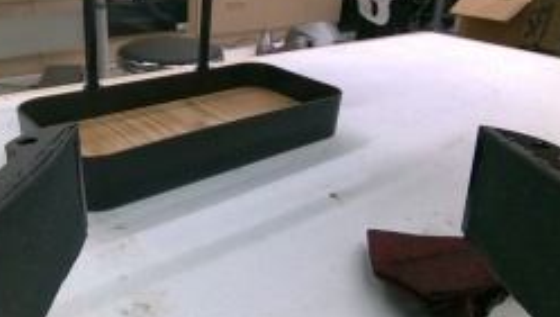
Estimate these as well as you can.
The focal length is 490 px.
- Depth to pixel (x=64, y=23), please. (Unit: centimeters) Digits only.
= 184
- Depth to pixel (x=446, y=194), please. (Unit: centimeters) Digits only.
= 29
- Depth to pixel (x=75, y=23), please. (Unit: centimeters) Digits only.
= 187
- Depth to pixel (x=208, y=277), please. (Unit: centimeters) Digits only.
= 20
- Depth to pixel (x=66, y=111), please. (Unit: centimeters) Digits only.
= 30
